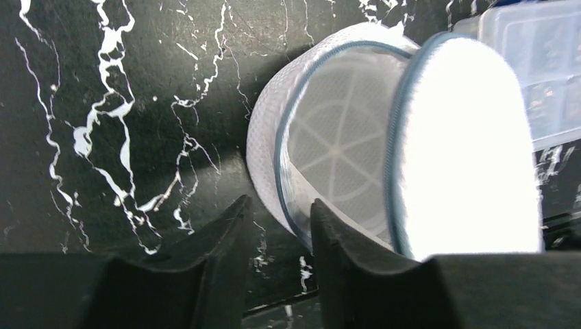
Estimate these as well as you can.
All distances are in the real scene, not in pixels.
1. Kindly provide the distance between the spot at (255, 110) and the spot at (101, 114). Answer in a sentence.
distance from the spot at (255, 110) to the spot at (101, 114) is roughly 10.8 cm
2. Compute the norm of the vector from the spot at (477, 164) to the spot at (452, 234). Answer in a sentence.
Taking depth into account, the spot at (477, 164) and the spot at (452, 234) are 4.0 cm apart.
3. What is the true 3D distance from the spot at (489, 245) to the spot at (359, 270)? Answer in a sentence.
Taking depth into account, the spot at (489, 245) and the spot at (359, 270) are 11.9 cm apart.
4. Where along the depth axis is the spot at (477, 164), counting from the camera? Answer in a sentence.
The distance between the camera and the spot at (477, 164) comes out to 13.9 cm.
